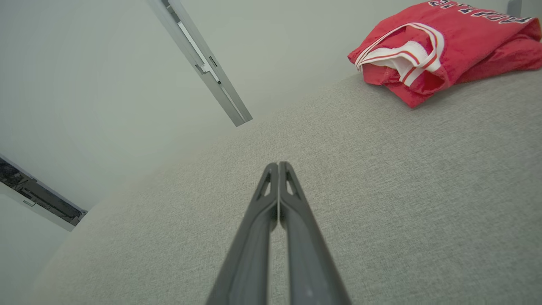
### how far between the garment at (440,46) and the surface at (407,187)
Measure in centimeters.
17.7cm

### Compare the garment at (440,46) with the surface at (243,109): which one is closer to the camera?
The garment at (440,46)

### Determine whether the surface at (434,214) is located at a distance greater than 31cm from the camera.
No

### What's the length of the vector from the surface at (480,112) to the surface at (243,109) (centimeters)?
69.3cm

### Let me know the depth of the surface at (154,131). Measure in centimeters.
84.3cm

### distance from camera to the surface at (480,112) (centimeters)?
21.2cm

